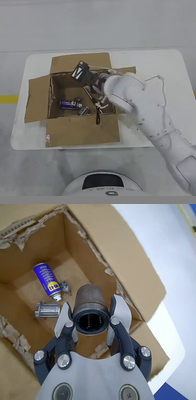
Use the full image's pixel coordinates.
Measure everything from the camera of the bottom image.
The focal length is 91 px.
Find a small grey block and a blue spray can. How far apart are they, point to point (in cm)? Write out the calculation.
Small grey block: pixel (64, 285), depth ~ 29.7 cm
Blue spray can: pixel (47, 279), depth ~ 26.1 cm
Gap in the image plane ~ 3.7 cm
Depth gap = 29.7 - 26.1 = 3.6 cm
Total distance = sqrt(gap in the image plane**2 + depth gap**2) = sqrt(3.7**2 + 3.6**2) = 5.2 cm
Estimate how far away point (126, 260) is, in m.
0.200
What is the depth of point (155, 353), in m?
0.205
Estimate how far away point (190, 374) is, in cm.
146.0
